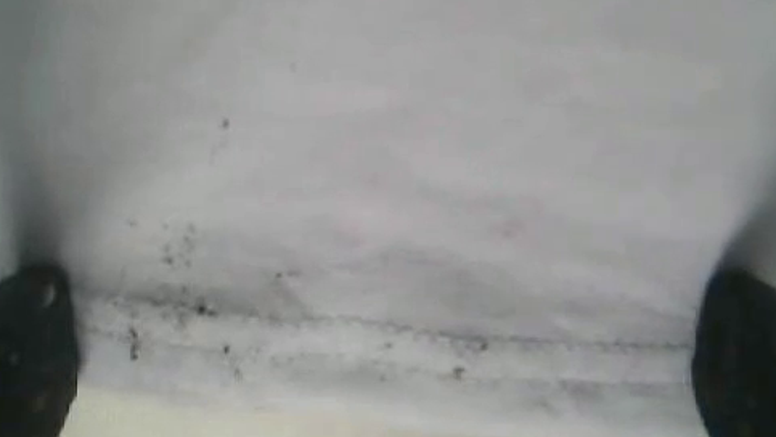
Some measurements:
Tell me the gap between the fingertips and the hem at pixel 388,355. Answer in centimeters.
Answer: 0.6 cm
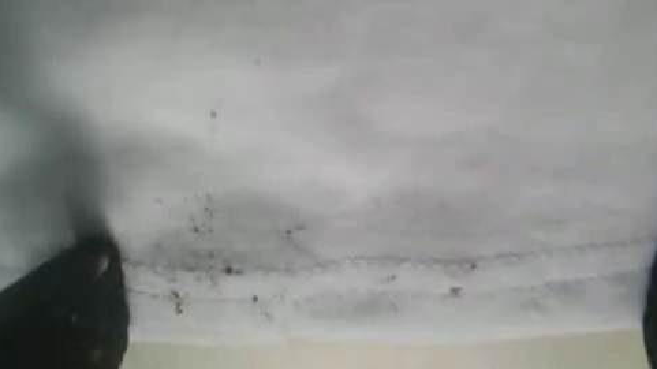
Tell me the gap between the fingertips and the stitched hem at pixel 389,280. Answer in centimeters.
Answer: 0.4 cm
